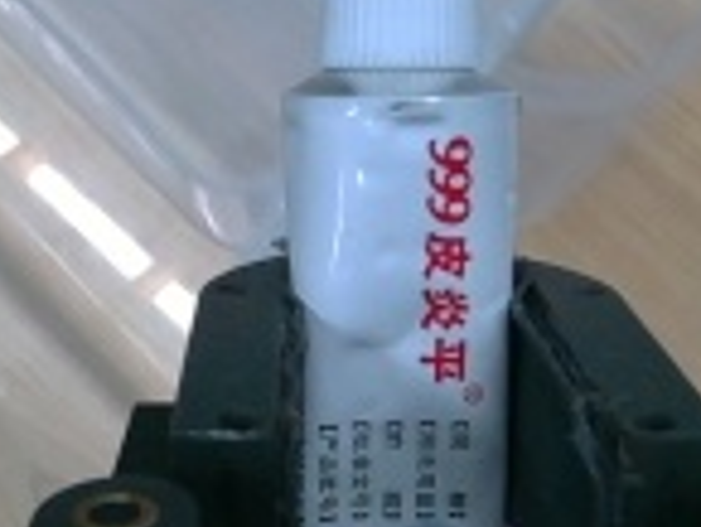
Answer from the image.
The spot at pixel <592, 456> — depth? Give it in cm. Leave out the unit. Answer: 7.9
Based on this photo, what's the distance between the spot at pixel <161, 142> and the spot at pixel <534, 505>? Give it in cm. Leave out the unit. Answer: 24.7
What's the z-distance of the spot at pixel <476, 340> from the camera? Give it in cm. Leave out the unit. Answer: 9.5
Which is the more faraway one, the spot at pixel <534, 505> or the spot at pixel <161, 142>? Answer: spot at pixel <161, 142>
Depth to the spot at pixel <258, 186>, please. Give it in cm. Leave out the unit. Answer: 31.6
